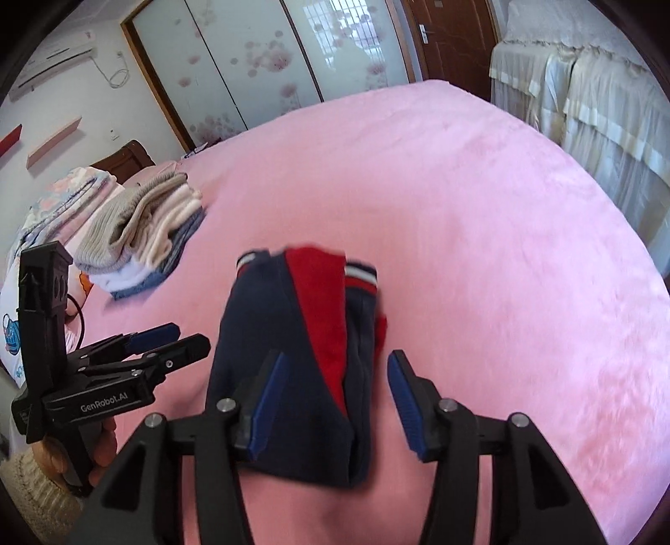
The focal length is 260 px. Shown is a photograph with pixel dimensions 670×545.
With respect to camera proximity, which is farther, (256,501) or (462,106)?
(462,106)

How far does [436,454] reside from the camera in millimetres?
61

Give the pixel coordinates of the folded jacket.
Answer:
(293,369)

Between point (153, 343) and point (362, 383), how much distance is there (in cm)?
18.5

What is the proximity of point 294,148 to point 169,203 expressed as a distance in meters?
0.389

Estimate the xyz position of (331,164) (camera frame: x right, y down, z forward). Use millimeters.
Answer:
(-9, -259, 492)

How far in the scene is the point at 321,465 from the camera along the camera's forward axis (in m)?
0.153

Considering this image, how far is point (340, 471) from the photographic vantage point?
0.148 metres

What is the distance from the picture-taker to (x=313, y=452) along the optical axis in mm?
157

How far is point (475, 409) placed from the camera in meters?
0.161

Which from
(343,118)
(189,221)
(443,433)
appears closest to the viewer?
(443,433)

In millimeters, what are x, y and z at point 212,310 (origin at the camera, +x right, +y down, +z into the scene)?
(-169, 29, 324)

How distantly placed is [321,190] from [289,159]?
0.261 metres

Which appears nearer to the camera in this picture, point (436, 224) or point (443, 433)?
point (443, 433)

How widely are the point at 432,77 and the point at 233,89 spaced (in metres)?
1.836

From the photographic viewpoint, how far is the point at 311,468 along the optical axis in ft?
0.506

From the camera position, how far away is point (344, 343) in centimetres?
18.3

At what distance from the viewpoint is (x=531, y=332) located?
175 mm
